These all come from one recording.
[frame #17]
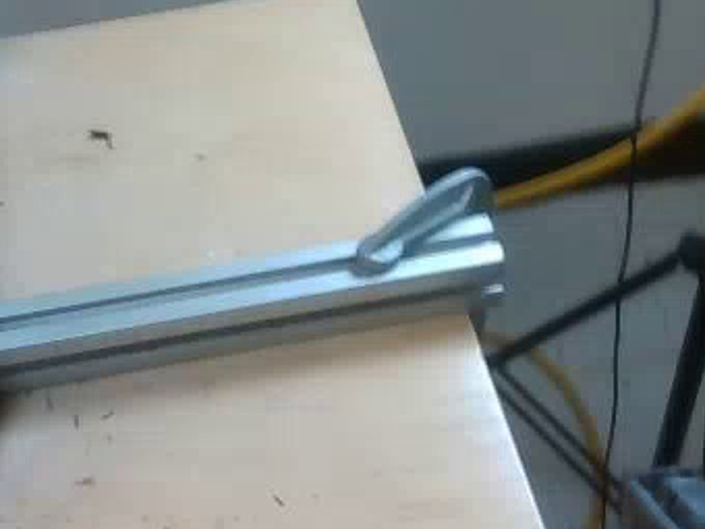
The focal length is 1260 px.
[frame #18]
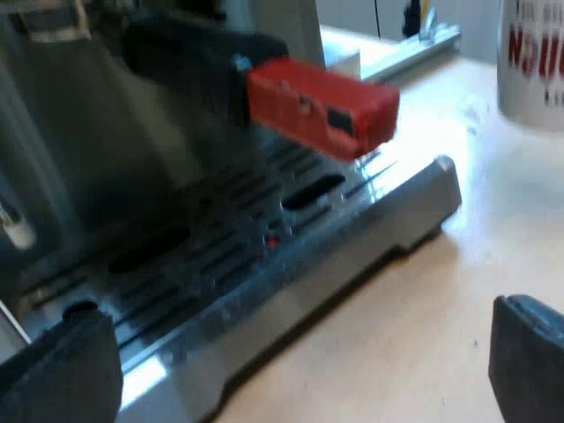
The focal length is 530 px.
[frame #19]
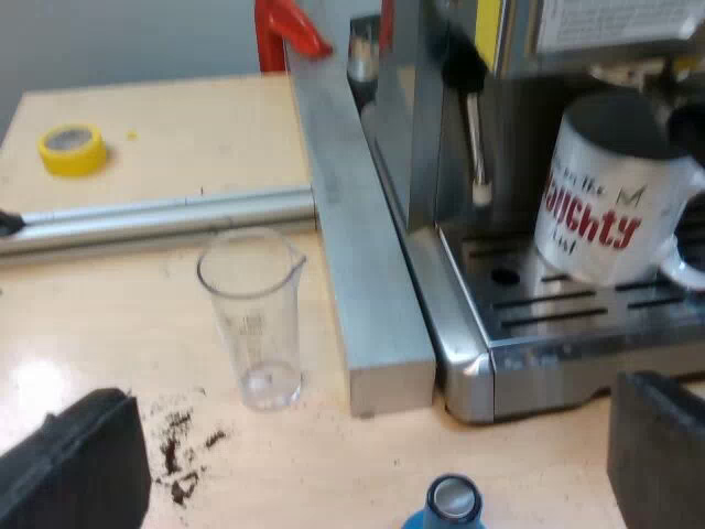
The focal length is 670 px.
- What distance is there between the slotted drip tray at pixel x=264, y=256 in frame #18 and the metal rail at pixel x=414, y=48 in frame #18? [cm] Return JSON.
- {"answer_cm": 44.8}
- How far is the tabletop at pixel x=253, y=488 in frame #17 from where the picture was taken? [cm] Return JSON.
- {"answer_cm": 52.5}
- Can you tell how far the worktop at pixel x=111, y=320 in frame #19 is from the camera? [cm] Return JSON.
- {"answer_cm": 47.9}
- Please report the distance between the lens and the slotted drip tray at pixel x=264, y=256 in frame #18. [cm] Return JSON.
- {"answer_cm": 31.8}
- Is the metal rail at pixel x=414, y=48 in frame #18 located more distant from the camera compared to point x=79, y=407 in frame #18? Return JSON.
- {"answer": true}
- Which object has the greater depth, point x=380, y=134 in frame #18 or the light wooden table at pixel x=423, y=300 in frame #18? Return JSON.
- {"answer": "light wooden table at pixel x=423, y=300 in frame #18"}
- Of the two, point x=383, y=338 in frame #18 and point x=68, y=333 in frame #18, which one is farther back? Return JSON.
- {"answer": "point x=383, y=338 in frame #18"}
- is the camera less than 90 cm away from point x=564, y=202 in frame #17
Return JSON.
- {"answer": false}
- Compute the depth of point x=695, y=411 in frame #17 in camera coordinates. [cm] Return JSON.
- {"answer_cm": 128.2}
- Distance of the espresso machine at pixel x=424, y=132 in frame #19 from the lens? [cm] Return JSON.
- {"answer_cm": 41.4}
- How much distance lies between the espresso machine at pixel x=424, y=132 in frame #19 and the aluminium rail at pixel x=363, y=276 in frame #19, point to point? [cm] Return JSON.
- {"answer_cm": 9.9}
